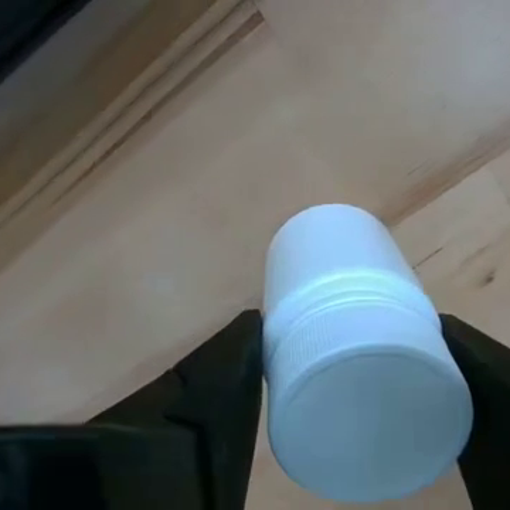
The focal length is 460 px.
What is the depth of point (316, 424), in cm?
7.5
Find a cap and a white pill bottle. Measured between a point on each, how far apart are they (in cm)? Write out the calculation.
Cap: pixel (281, 347), depth ≈ 8.4 cm
White pill bottle: pixel (352, 340), depth ≈ 7.4 cm
Difference in the image plane ≈ 1.3 cm
Depth difference = 8.4 - 7.4 = 1.0 cm
Distance = √(difference in the image plane² + depth difference²) = √(1.3² + 1.0²) = 1.6 cm
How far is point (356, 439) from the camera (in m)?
0.08
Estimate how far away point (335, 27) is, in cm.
11.6
